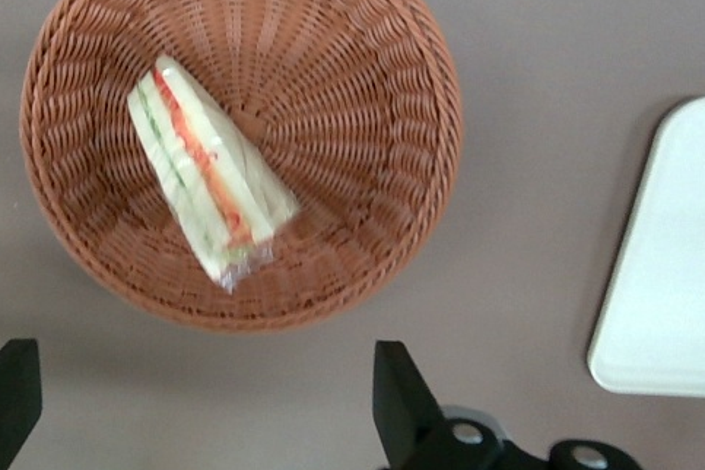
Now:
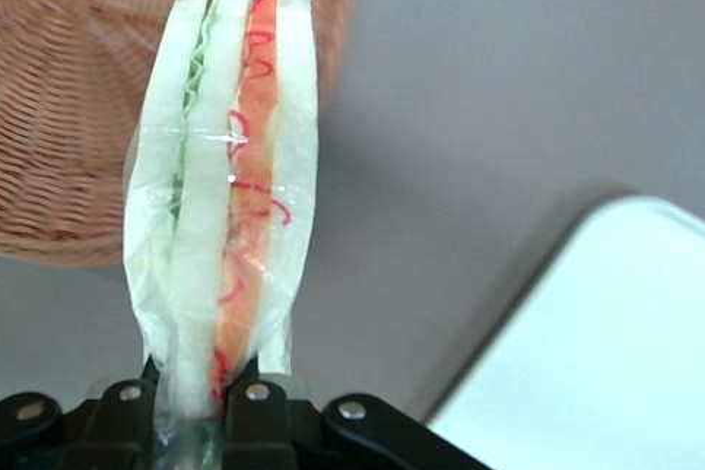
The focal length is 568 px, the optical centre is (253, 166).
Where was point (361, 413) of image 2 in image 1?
on the gripper
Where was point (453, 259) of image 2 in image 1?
[572, 195]
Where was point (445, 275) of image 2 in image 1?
[572, 208]
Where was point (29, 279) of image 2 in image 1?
[275, 337]
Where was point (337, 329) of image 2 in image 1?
[508, 277]
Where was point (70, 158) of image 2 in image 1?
[282, 245]
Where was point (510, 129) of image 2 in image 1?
[578, 93]
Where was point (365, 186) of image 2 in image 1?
[491, 173]
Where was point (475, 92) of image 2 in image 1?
[544, 79]
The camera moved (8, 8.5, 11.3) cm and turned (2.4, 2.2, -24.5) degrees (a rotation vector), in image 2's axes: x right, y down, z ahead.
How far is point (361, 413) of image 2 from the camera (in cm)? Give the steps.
In image 1: it moves with the camera, so can't triangulate
Depth ≈ 10.6 cm
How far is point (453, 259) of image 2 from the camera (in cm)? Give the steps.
In image 1: (572, 195)
Lens distortion: small
Without the rotation = (572, 195) rotated by (-2.4, -2.2, 24.5) degrees = (502, 341)
Shift in y = 341 - 259 = 82 px
Pixels from centre = 341 - 166 = 175 px
Depth = (focal length × move down - pixels from centre × move ahead) / shift = (568 × 8.5 - 175 × 11.3) / 82 = (4828 - 1977.5) / 82 = 2850.5 / 82 = 34.8 cm
